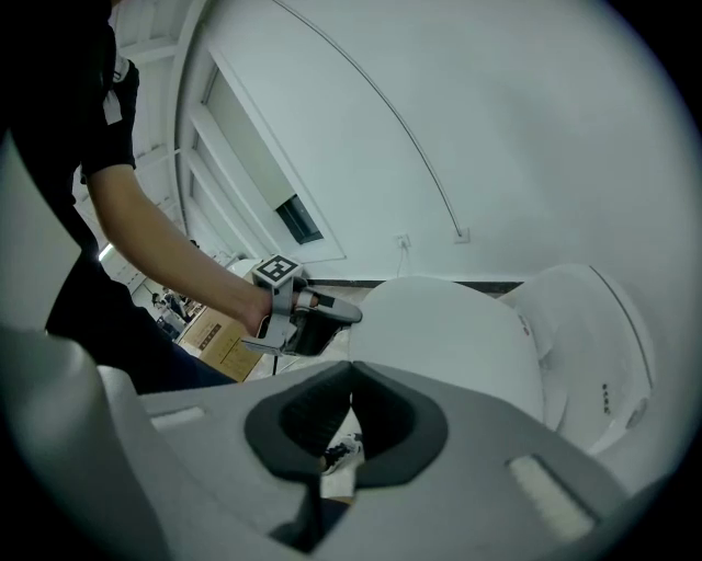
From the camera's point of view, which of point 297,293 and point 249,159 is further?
point 249,159

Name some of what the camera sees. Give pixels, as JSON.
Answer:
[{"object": "lid", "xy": [438, 334]}]

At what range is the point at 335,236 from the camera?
1286 millimetres

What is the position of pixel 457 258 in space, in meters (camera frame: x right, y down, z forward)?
(0.618, -0.124, 0.874)

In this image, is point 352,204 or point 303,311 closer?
point 303,311

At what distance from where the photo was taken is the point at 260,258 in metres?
2.475

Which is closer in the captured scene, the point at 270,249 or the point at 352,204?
the point at 352,204

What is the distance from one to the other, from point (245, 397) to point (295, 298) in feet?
0.663

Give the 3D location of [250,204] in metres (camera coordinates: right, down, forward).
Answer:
(-1.088, -0.802, 1.526)

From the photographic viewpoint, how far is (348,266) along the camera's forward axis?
4.800 ft

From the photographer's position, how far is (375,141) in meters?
0.670

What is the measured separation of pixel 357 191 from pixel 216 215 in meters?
3.044

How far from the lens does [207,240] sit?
3.153 metres

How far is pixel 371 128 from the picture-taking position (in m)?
0.631

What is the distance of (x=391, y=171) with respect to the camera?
29.38 inches

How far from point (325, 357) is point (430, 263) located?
3.152 feet

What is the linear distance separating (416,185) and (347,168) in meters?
0.402

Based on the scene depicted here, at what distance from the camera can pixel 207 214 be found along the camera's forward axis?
270.7 cm
